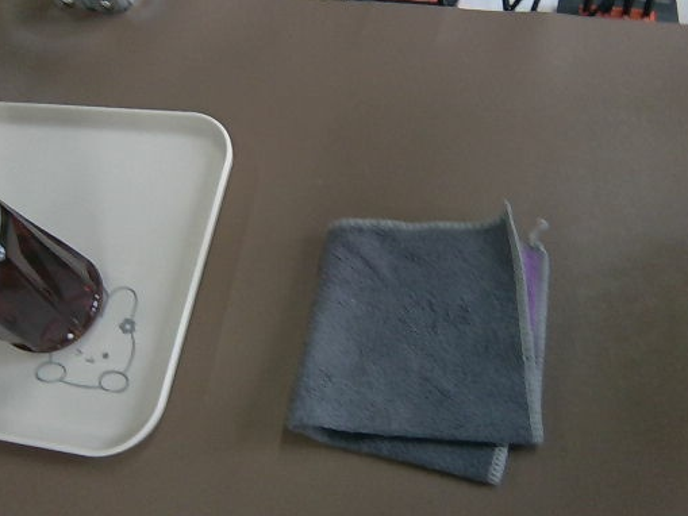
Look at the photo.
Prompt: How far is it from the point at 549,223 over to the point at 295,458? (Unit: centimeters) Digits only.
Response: 17.8

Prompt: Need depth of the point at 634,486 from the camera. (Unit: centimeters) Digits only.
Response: 28.9

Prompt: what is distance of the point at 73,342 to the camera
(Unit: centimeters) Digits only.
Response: 34.3

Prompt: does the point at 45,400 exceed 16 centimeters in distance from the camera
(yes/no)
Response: yes

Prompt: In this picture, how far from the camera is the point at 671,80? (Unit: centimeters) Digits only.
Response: 34.3

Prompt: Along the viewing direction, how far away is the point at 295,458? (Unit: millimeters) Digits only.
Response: 312

